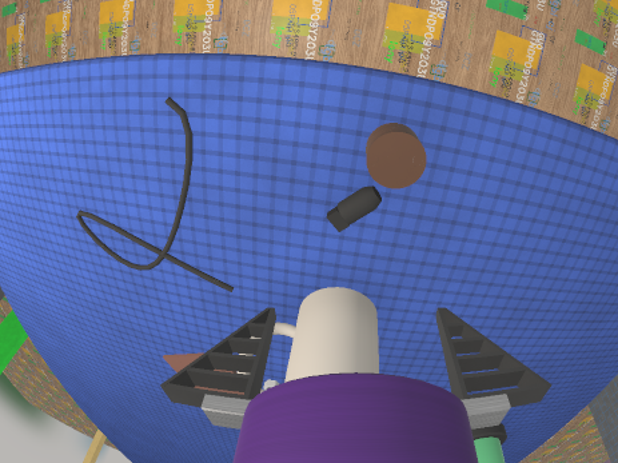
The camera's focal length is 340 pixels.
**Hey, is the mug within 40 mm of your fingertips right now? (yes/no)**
No.

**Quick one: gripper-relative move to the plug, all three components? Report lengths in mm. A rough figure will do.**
1 mm to the left; 2 mm up; 91 mm forward.

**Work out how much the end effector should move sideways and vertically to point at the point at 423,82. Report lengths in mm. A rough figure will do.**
40 mm to the right; 79 mm up.

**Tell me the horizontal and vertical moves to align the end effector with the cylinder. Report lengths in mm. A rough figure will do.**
22 mm to the right; 38 mm up.

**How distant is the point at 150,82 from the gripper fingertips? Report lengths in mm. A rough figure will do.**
197 mm.

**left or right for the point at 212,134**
Left.

